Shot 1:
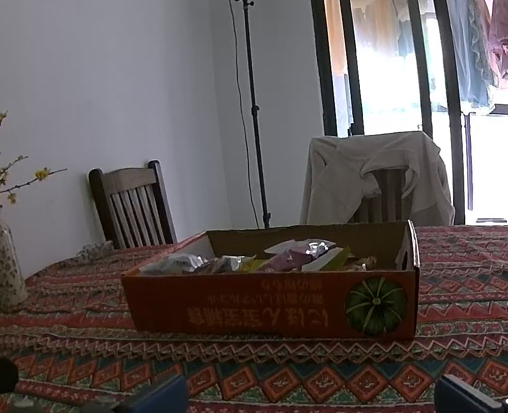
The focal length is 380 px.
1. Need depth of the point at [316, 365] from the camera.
I'd estimate 30 cm.
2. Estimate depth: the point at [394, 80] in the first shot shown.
Somewhere near 210 cm.
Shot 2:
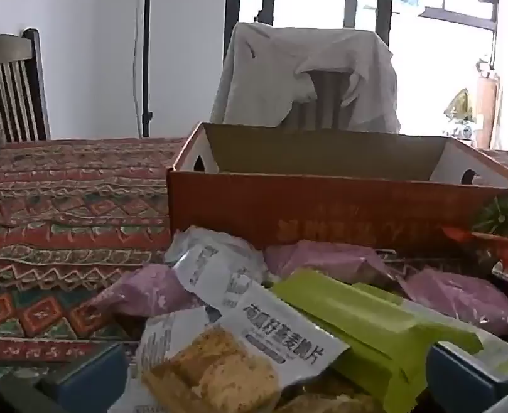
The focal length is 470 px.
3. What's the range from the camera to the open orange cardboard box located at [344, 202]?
About 38 cm from the camera.
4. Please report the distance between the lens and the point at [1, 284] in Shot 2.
The camera is 32 cm from the point at [1, 284] in Shot 2.
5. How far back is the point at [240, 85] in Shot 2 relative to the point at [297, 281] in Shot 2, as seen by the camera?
Close to 106 cm.
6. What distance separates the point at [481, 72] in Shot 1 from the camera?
Estimated at 223 cm.
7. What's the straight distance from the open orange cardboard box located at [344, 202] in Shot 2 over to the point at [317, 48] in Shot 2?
Straight line: 106 cm.
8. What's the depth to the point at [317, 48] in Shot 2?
That's 133 cm.
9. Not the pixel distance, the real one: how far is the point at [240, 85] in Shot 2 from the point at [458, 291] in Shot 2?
About 116 cm, straight-line.
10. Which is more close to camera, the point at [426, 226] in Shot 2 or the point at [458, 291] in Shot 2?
The point at [458, 291] in Shot 2 is closer to the camera.
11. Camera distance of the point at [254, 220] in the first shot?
That's 218 cm.
